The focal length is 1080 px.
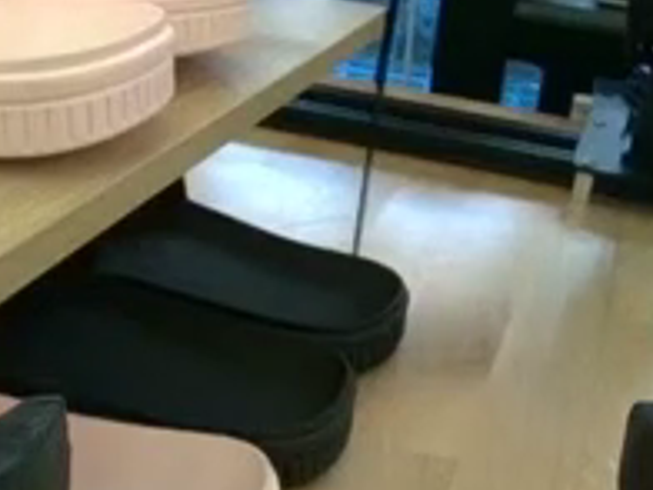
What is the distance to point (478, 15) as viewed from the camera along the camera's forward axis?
108.3cm

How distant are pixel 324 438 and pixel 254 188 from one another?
0.307 metres

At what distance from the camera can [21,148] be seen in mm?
262

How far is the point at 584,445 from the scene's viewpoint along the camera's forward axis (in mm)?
461

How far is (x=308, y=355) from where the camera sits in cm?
44.6

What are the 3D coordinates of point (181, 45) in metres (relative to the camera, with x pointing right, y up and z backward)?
(-0.046, 0.063, -0.339)

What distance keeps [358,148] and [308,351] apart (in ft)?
1.188

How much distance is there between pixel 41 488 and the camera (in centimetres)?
9.1

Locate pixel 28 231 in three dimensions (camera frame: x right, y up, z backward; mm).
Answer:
(-68, 3, -240)

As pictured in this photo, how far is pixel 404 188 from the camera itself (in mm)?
721

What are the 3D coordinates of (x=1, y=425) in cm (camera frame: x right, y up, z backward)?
(-2.9, -1.6, -9.5)

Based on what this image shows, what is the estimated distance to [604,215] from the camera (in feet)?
2.350

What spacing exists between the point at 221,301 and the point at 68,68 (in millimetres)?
228

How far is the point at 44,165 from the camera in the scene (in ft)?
0.908

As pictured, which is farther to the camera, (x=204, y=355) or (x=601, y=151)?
(x=601, y=151)

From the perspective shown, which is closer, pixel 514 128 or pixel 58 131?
pixel 58 131

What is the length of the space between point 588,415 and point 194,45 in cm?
25.2

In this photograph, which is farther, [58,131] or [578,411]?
[578,411]

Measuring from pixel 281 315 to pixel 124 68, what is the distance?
0.219m

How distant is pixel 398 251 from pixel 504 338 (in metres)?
0.104

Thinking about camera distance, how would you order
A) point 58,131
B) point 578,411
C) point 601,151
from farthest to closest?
point 601,151 → point 578,411 → point 58,131

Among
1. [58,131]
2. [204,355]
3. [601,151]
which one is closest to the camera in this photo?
[58,131]

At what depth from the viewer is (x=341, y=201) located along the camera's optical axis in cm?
68.7
